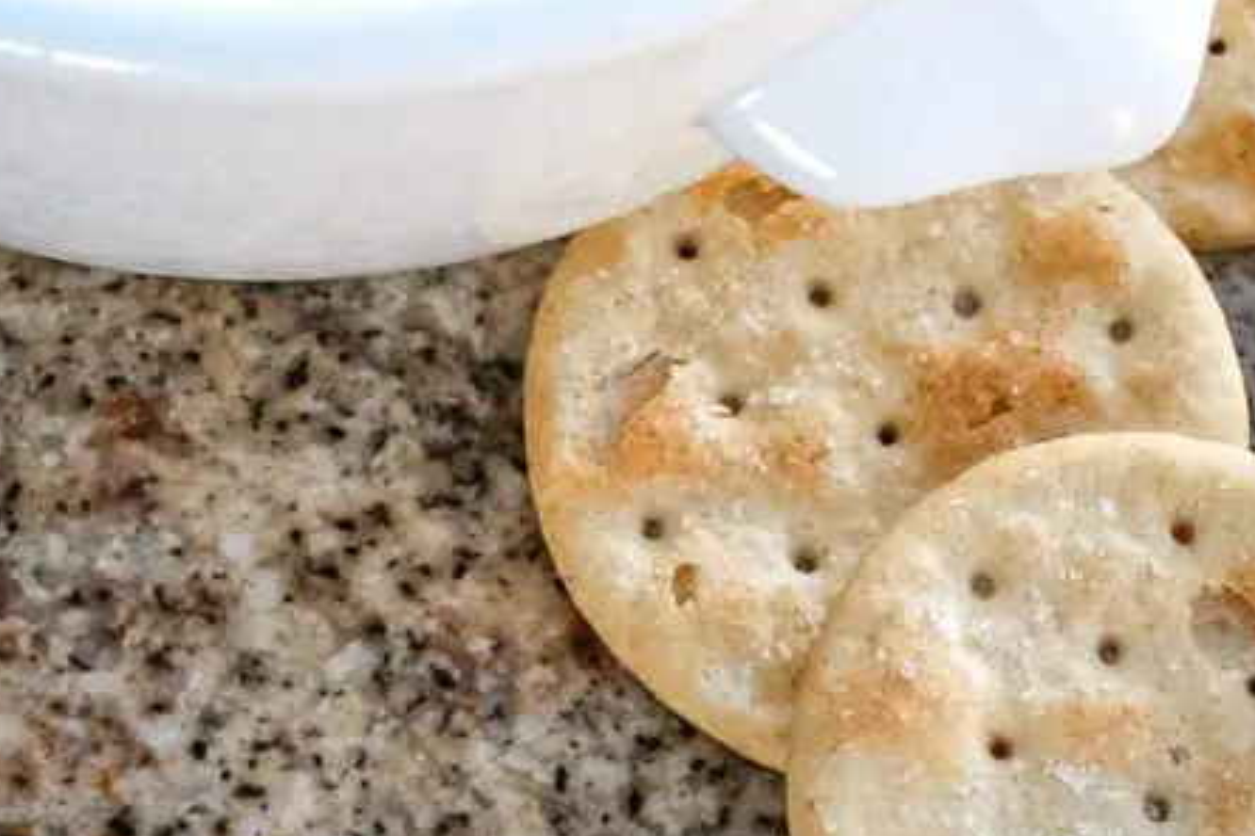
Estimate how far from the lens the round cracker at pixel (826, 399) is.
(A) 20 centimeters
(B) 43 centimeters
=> (B) 43 centimeters
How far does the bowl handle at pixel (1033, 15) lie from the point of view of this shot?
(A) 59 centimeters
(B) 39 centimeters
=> (B) 39 centimeters
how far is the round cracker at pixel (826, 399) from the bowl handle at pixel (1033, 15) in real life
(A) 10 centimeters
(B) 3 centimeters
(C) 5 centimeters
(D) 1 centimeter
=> (C) 5 centimeters
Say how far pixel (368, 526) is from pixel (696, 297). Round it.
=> 3 centimeters.
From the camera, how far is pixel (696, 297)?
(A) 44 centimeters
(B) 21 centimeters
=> (A) 44 centimeters
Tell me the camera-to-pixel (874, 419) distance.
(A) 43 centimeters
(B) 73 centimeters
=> (A) 43 centimeters
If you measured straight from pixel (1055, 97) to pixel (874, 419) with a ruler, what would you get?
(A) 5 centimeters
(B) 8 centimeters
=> (A) 5 centimeters
